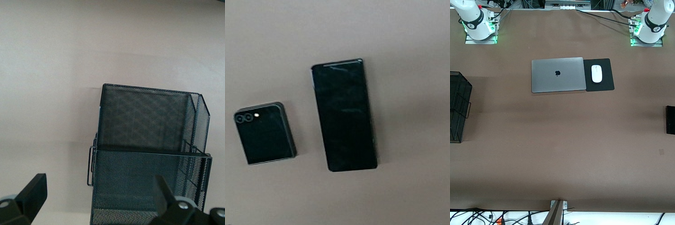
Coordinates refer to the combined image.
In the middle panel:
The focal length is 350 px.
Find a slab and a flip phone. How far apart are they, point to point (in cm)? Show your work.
Slab: pixel (346, 114), depth ≈ 47.1 cm
Flip phone: pixel (264, 134), depth ≈ 49.3 cm
Difference across the image ≈ 12.0 cm
Depth difference = 49.3 - 47.1 = 2.2 cm
Total distance = sqrt(difference across the image^2 + depth difference^2) = sqrt(12.0^2 + 2.2^2) = 12.2 cm
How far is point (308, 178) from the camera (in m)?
0.52
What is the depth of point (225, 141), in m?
0.52
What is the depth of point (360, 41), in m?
0.46
